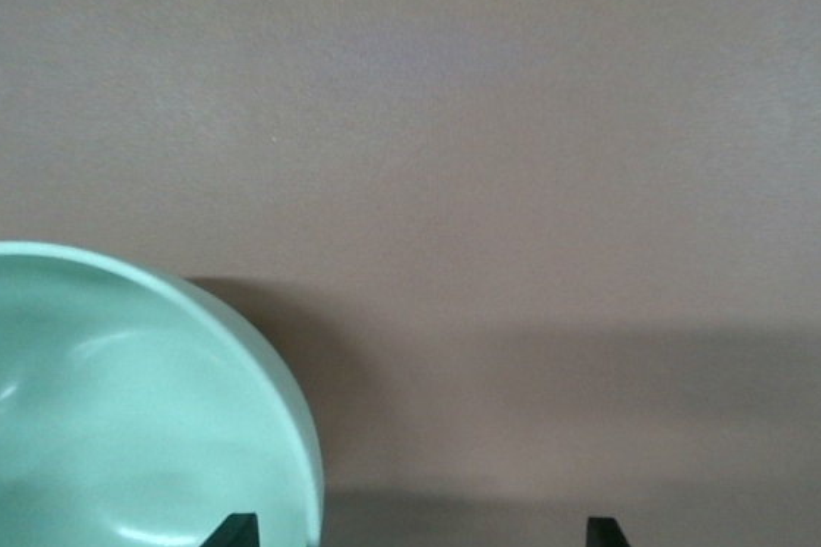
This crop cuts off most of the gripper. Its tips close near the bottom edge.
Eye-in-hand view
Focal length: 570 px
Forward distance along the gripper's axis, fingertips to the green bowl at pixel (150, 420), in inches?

1.5 inches

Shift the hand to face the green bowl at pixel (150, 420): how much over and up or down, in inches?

3.9 inches to the left, 0.8 inches up

